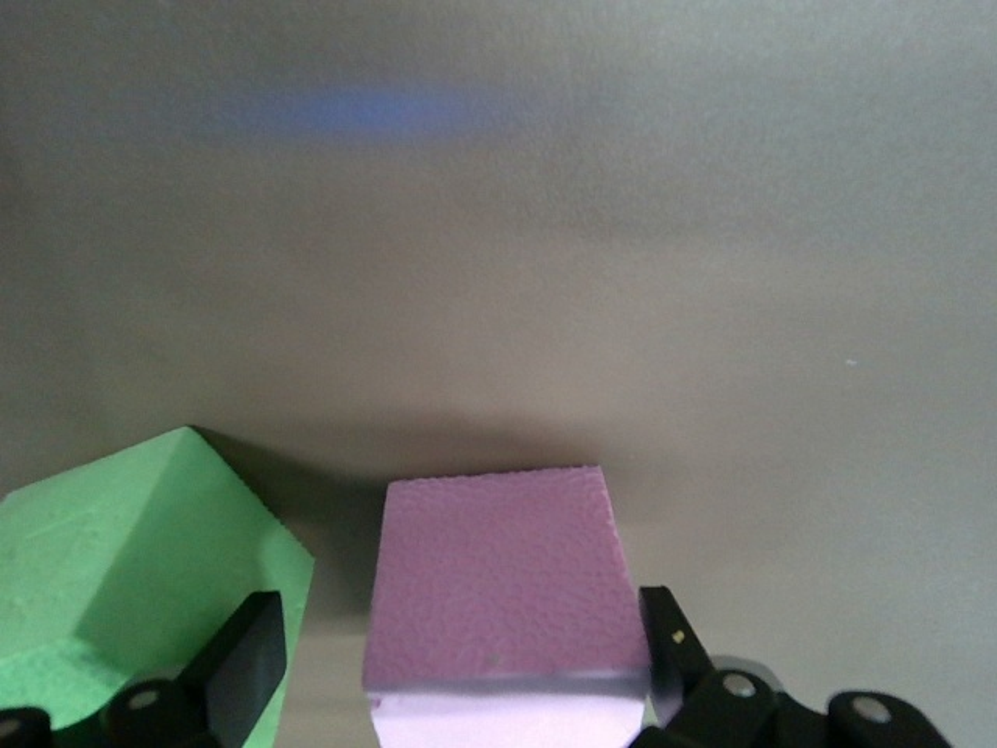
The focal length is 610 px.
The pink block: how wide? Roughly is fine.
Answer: That'd be about 57 mm.
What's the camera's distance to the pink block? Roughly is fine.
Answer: Looks like 136 mm.
